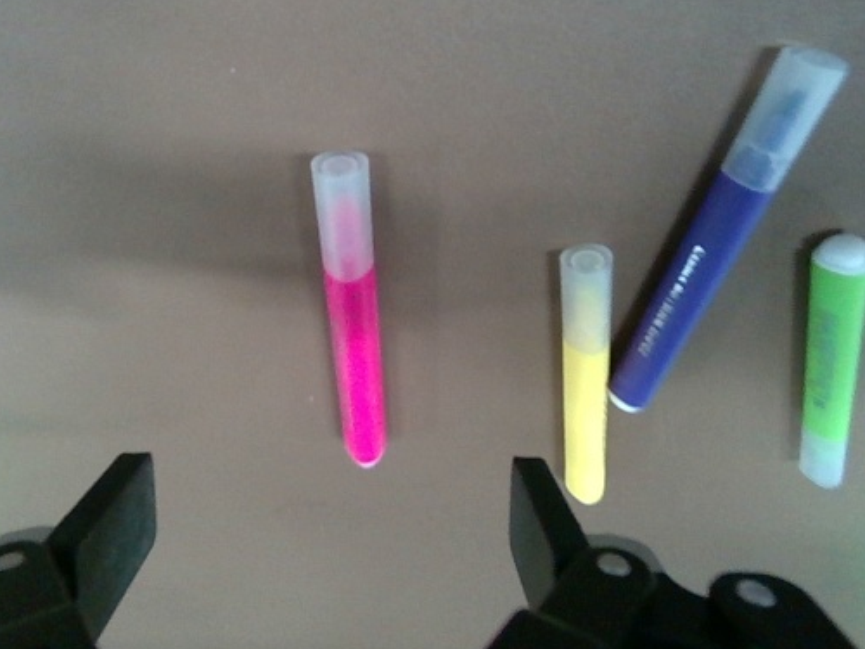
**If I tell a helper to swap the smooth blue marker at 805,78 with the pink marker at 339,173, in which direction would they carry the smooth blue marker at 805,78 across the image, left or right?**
Left

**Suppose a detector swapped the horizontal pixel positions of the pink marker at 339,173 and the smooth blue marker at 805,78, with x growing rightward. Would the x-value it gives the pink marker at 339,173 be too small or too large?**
Too large

